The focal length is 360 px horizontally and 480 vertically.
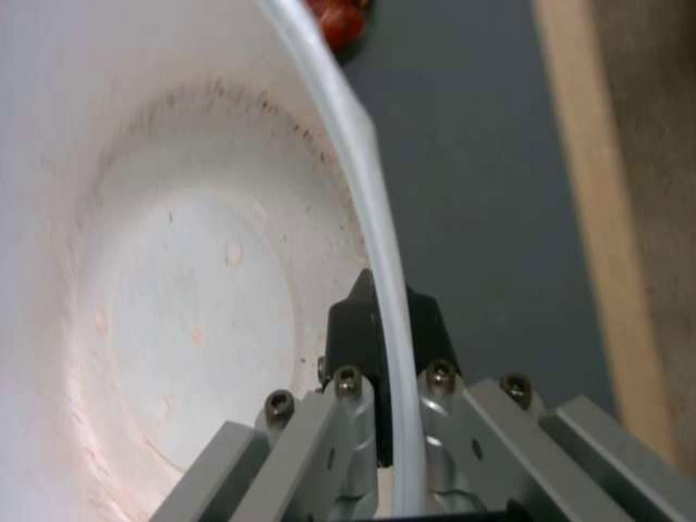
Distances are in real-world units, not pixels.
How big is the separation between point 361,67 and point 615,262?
0.514 feet

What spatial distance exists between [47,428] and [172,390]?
0.211 feet

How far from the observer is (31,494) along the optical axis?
0.17 m

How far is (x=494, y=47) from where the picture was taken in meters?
0.18

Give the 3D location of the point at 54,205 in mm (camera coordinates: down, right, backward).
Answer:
(-21, -143, -172)

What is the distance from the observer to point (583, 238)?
16.9cm

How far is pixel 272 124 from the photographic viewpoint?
15.9 cm

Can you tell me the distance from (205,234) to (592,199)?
188mm

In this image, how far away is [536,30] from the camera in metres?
0.17

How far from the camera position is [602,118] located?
168 millimetres

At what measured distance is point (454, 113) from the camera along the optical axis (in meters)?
0.19

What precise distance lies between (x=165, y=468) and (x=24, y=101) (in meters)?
0.14

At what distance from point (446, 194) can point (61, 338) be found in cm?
21.0

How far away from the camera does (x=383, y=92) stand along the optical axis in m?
0.21

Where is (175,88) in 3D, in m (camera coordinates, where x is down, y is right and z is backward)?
(-0.059, -0.077, -0.160)

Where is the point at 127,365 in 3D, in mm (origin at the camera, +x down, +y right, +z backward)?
(39, -113, -183)

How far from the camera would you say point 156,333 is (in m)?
0.18

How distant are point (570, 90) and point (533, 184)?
3.7 centimetres
